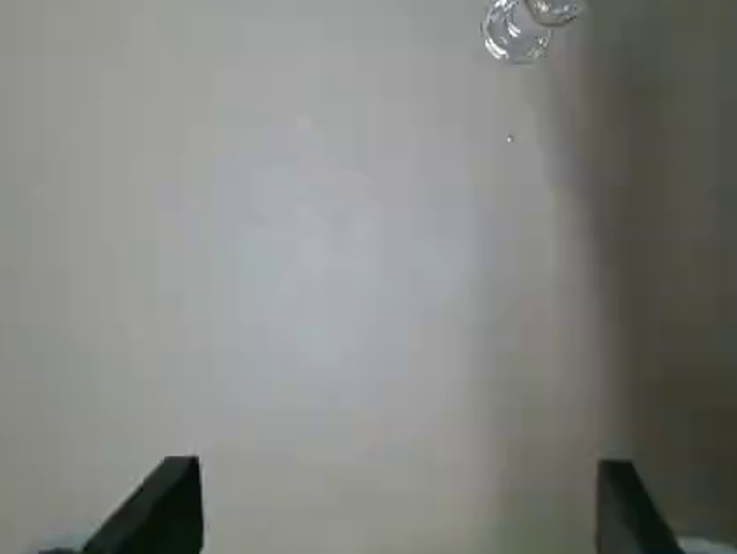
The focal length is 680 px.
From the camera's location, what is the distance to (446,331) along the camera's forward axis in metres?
0.641

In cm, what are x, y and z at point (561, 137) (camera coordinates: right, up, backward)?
(16.9, 12.3, -57.6)

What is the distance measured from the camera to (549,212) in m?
0.596

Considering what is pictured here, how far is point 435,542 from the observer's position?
711 mm

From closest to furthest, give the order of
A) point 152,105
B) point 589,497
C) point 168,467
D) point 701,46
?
point 168,467 < point 701,46 < point 152,105 < point 589,497

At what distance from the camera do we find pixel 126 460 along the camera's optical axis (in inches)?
28.55

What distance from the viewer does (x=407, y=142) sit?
595 millimetres

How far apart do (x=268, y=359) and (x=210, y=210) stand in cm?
15.2

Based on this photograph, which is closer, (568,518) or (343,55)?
(343,55)

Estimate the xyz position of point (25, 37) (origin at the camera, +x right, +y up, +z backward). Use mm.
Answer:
(-297, 209, -611)

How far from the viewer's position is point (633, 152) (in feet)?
1.876

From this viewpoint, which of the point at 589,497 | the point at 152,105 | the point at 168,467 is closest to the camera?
the point at 168,467

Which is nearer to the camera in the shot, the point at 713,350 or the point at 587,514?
the point at 713,350

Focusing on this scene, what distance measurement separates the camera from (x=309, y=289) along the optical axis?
64.6 cm

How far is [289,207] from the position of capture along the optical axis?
24.63 inches

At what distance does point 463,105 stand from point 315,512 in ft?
1.434

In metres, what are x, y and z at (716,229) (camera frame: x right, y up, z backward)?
(0.315, 0.042, -0.582)

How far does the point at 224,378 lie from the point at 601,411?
37.0 centimetres

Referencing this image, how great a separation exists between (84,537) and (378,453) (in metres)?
0.331

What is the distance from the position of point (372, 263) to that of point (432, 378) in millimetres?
128

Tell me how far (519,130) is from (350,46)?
0.534 feet

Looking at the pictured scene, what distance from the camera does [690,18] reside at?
0.534 m
